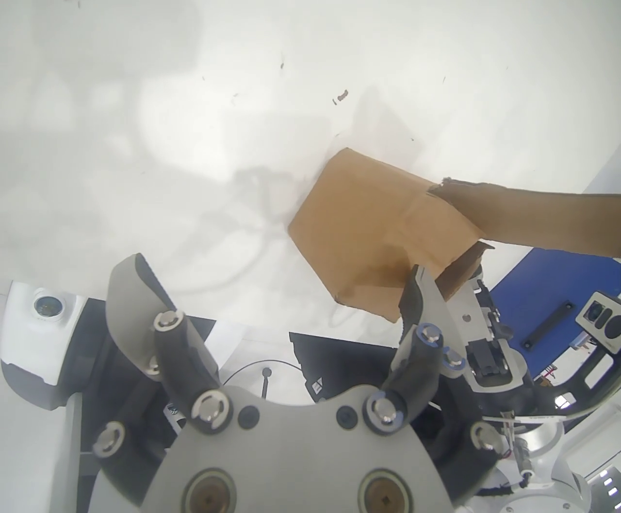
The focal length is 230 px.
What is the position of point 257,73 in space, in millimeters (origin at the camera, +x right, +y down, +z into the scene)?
(-25, -103, 127)

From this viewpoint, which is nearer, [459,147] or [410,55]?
[410,55]

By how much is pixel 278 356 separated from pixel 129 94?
5.358 feet

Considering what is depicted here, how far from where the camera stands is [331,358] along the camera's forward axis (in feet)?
2.460

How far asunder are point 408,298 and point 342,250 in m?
0.047

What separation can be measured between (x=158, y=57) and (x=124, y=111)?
32 millimetres

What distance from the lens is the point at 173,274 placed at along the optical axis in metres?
0.176

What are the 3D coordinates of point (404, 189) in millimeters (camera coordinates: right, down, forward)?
(55, -35, 123)

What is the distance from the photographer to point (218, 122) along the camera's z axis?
0.133 metres

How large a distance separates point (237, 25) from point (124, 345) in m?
0.155

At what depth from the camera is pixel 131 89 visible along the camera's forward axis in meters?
0.109

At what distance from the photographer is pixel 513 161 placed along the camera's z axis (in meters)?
0.262

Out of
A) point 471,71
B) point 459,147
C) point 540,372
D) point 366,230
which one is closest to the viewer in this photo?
point 366,230

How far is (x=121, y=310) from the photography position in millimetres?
75

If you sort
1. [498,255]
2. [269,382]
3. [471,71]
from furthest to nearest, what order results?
[269,382], [498,255], [471,71]

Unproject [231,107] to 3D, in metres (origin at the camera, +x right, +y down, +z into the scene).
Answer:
(-0.041, -0.086, 0.132)

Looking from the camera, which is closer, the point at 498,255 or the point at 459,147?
the point at 459,147

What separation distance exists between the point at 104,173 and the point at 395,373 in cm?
17.0

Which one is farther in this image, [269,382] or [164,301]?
[269,382]

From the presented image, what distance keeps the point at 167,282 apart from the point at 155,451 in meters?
0.136

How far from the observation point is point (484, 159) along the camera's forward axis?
0.241 m

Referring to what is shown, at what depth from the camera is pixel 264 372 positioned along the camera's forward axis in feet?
5.050

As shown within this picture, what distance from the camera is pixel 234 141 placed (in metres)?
0.142
